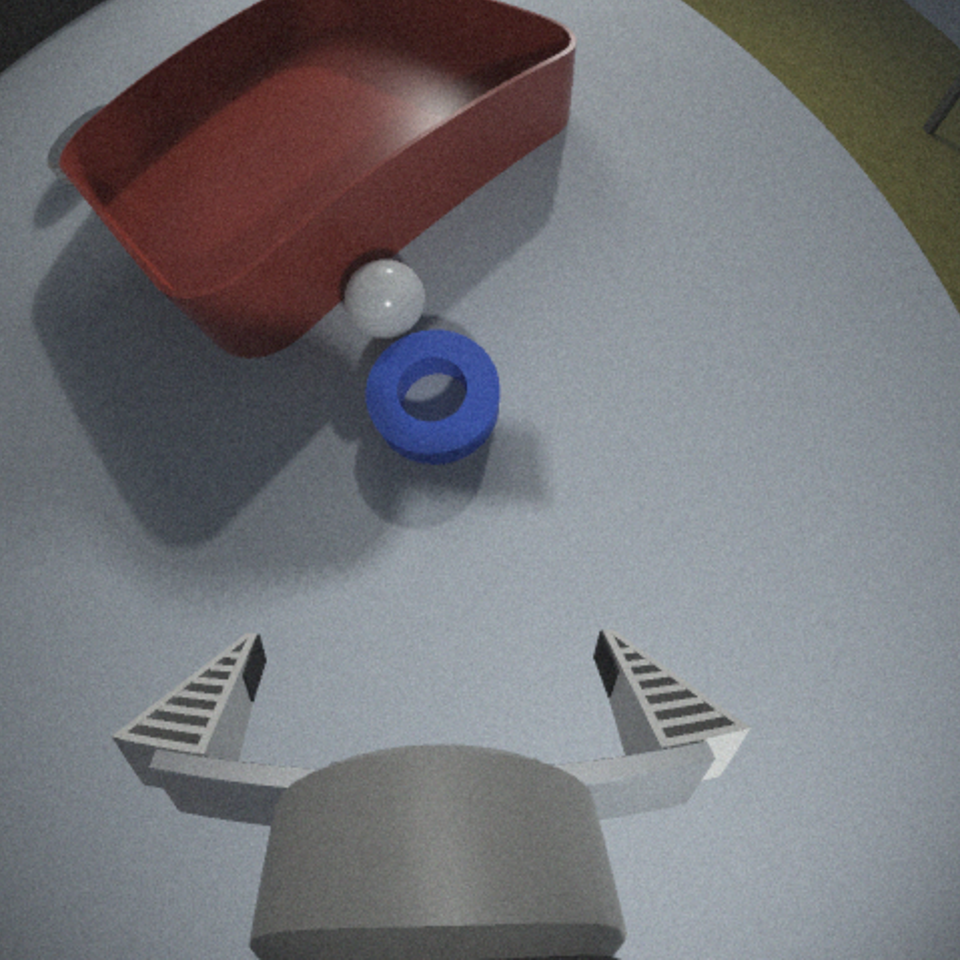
Is the bin at (305, 135) leftwards compared to the claw?
=> Yes
Determine the left-right offset of pixel (884, 642) from the fingertips. Round it.
=> Right: 10 inches
To aim at the roll of tape at (423, 363), where should the TCP go, across and up or down? Round it.
=> Left: 0 inches / up: 2 inches
Which is nearer the fingertip pads, the ball at (383, 299) or pixel (309, 81)?
=> The ball at (383, 299)
which direction should the robot hand go, and how much, to face pixel (45, 760) straight on
Round it.
=> Left: 10 inches / down: 6 inches
On the wrist camera, does the arm need to shift up or down to be pointed dead at the bin at (305, 135)?
=> Up
please estimate depth for the bin at (305, 135)
Round it.
=> 12 inches
